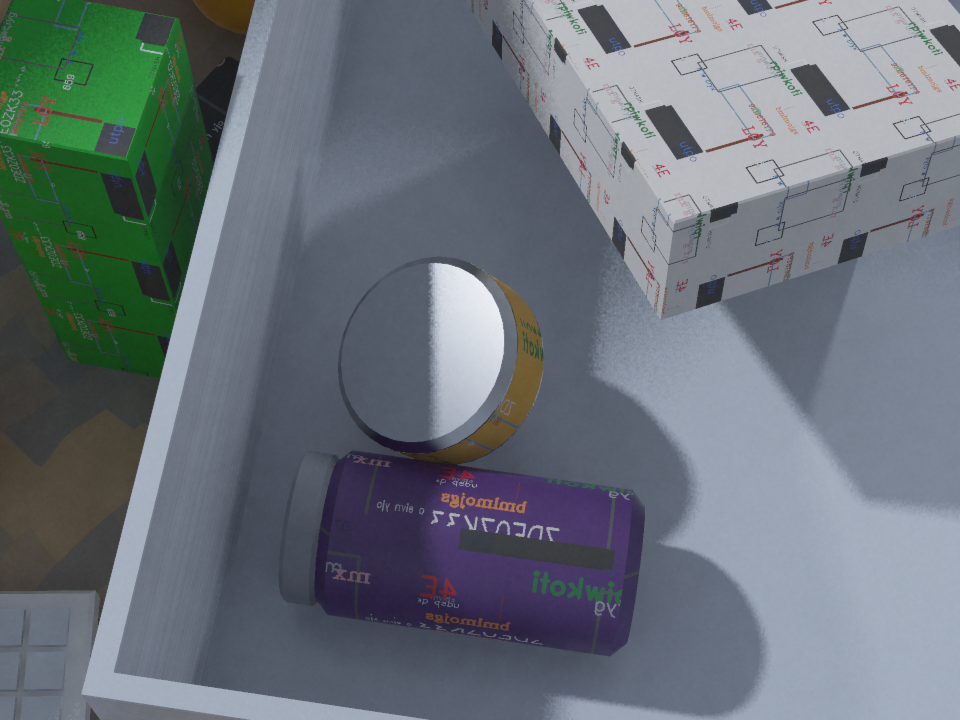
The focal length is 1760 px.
Which is further off, the box located at (101, 173) or the spot at pixel (739, 430)? The spot at pixel (739, 430) is deeper.
Estimate how far from the lens the jar located at (463, 550) is. Use centimetres. Depth: 70.4 cm.
Depth reading at the can located at (440, 361)? Use centimetres. Roughly 72.7 cm from the viewpoint.
The spot at pixel (271, 257) and the spot at pixel (77, 69): which of them is farther from the lens? It would be the spot at pixel (271, 257).
Give the depth of the spot at pixel (556, 89) relative to the camera. Use centimetres. I'd say 74.3 cm.
Kindly provide the distance between the jar located at (463, 550) and the box located at (101, 173). Use centimetres. approx 20.5 cm
Please tell me the depth of the spot at pixel (349, 295) as seen from the camera. Use centimetres. I'd say 83.0 cm.
